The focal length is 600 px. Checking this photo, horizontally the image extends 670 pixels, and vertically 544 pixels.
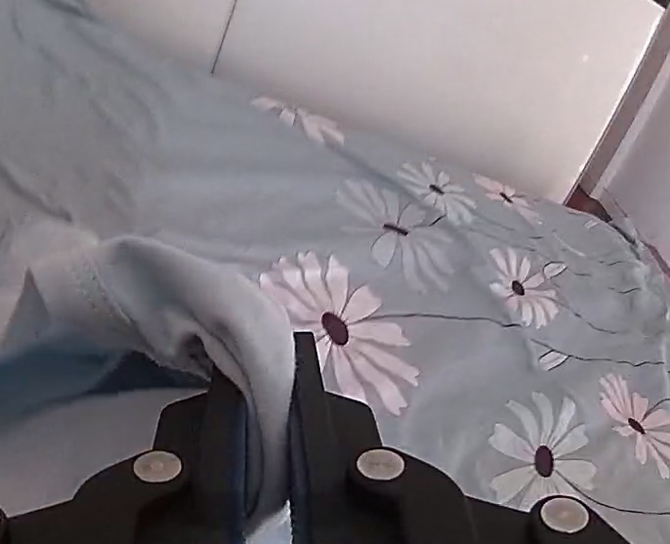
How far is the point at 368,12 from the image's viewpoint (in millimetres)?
1242

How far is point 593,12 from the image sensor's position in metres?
1.283

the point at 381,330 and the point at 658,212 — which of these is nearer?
the point at 381,330

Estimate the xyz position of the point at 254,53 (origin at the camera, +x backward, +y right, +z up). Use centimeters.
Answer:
(-127.7, -17.5, 48.7)

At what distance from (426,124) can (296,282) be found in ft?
2.667

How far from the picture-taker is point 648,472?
692 mm

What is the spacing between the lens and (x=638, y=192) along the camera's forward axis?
267.5 centimetres

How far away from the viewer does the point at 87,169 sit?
0.734 metres

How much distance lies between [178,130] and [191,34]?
46.2 cm

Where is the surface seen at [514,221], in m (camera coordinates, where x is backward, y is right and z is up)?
(-1.110, 0.342, 0.089)

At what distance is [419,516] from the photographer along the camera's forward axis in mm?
74

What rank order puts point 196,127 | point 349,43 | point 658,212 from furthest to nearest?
point 658,212, point 349,43, point 196,127

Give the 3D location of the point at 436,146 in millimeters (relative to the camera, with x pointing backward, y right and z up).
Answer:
(-1451, 252, 301)

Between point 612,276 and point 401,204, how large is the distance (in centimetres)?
46.7

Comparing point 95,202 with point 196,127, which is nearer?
point 95,202

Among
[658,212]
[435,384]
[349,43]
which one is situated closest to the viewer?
[435,384]

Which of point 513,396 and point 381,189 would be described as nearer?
point 513,396

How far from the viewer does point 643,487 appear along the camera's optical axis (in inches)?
26.23

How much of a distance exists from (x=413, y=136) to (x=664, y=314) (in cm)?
72.4

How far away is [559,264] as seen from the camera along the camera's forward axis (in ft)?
3.447

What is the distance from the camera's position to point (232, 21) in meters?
1.228

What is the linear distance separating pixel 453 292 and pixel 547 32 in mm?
820

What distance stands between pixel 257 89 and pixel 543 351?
2.872 ft
